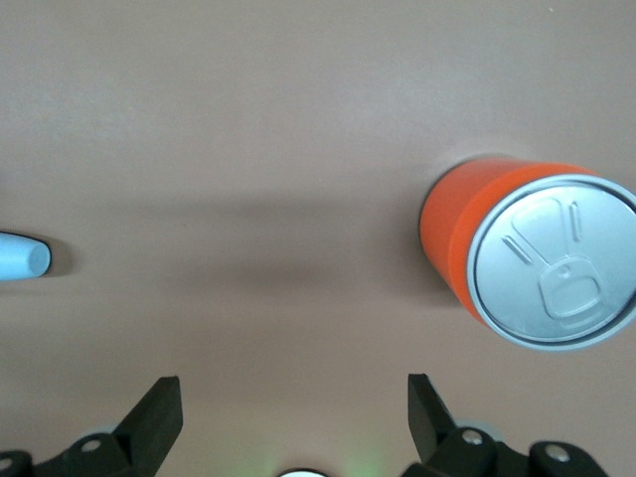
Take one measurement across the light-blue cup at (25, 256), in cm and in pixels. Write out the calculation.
Real span ≈ 6.1 cm
Edges: (25, 238), (25, 278)
Apparent span = 278 − 238 = 40 px
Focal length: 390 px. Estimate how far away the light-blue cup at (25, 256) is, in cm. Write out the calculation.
Distance = focal length × real span ÷ apparent span = 390 × 6.1 ÷ 40 = 59.5 cm
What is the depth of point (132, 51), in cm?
52.5
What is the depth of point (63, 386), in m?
0.674
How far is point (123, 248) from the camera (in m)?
0.599
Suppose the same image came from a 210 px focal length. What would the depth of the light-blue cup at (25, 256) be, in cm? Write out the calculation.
Distance = focal length × real span ÷ apparent span = 210 × 6.1 ÷ 40 = 32.0 cm
